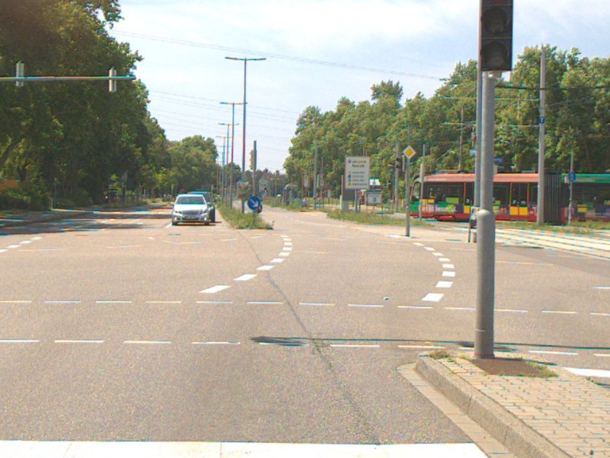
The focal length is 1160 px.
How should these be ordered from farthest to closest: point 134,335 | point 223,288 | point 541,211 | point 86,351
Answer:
point 541,211 → point 223,288 → point 134,335 → point 86,351

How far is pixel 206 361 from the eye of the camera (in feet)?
34.9

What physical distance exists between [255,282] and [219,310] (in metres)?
4.80

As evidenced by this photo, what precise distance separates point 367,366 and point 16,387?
10.2 ft

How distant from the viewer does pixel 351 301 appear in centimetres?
1675

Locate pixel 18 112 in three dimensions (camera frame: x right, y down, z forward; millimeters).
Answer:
(-16629, -6417, 66421)

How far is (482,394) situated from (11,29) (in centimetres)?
4652

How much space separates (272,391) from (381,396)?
86 centimetres

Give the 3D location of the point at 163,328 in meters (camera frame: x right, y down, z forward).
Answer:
(-1.58, 1.06, 12.98)

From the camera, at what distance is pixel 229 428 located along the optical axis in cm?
751

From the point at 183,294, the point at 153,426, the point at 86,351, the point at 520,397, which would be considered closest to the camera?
the point at 153,426

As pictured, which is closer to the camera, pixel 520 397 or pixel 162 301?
pixel 520 397

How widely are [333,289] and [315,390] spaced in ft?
31.0

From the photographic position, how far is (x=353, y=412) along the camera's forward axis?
8.27m

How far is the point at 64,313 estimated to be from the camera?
47.0 ft

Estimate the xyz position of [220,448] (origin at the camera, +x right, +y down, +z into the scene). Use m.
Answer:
(-0.50, 1.25, 6.93)

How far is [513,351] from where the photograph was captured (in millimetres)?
10863

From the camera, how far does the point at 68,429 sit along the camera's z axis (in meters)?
7.46

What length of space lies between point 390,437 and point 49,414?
2336 millimetres

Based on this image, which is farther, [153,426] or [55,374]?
[55,374]

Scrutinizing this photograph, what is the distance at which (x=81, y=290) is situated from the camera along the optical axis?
17696 mm

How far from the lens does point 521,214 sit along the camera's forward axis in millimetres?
78395

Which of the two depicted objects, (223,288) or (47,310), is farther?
(223,288)
